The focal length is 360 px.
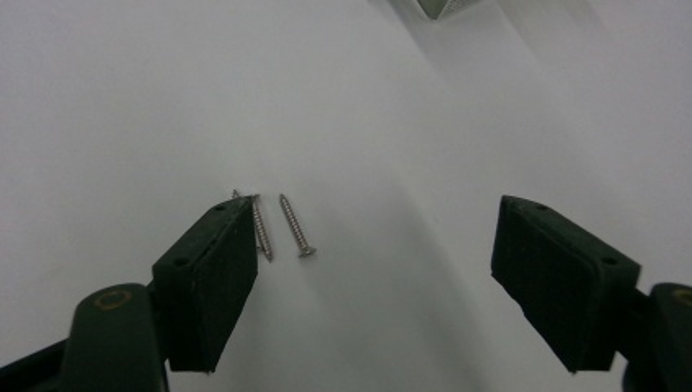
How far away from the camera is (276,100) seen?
13.9 centimetres

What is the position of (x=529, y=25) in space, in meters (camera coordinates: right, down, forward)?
(0.085, -0.079, 0.163)

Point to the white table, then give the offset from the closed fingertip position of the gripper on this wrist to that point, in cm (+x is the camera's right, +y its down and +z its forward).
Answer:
[105, 123], offset (-9.7, -3.3, 1.6)

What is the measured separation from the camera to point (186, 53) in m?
0.138

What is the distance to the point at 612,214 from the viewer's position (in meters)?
0.150

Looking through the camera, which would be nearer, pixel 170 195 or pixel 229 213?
pixel 229 213

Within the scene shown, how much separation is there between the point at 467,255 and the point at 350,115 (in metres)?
0.072

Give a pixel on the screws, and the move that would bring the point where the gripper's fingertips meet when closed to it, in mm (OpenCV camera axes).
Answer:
(296, 226), offset (-27, 5, 18)

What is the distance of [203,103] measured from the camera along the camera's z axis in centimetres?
13.5

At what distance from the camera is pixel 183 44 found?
0.455 feet

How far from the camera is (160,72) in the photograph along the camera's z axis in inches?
5.32

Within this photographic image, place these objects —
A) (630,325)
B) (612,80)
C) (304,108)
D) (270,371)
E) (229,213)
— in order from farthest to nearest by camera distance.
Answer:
(612,80)
(304,108)
(270,371)
(229,213)
(630,325)

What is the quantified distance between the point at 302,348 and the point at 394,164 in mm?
76

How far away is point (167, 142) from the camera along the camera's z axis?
5.13 inches

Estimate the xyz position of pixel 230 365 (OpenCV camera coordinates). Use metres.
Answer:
(-0.039, 0.057, 0.119)

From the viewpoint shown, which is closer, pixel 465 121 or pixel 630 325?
pixel 630 325

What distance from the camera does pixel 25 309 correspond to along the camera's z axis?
11.4 cm

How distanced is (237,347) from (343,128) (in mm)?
89

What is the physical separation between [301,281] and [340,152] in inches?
2.00
